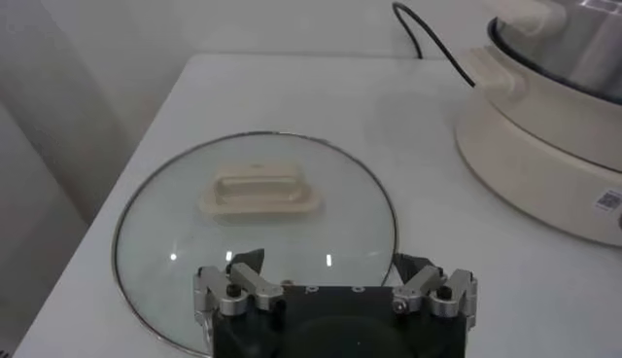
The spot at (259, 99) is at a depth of 52 cm.
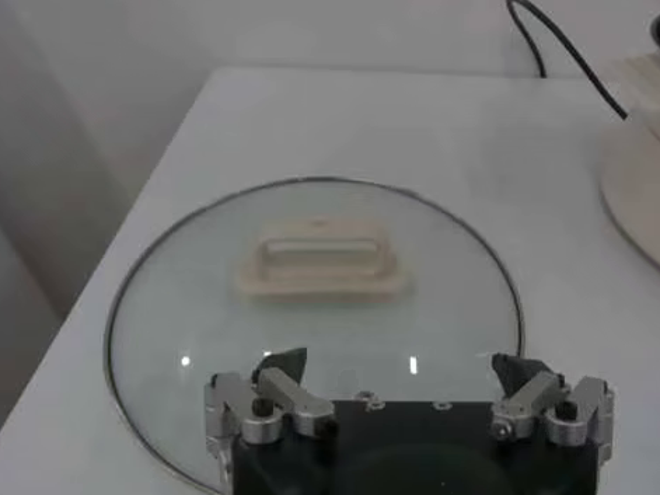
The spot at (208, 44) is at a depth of 63 cm.
